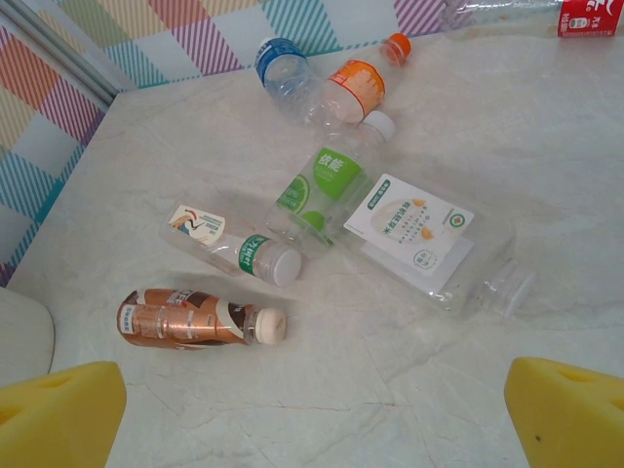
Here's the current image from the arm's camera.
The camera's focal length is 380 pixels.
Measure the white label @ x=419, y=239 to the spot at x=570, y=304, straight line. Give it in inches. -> 5 inches
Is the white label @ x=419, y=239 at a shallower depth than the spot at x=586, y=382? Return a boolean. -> false
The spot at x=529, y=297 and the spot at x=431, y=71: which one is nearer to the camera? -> the spot at x=529, y=297
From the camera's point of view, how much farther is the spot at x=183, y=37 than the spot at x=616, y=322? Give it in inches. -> 13 inches
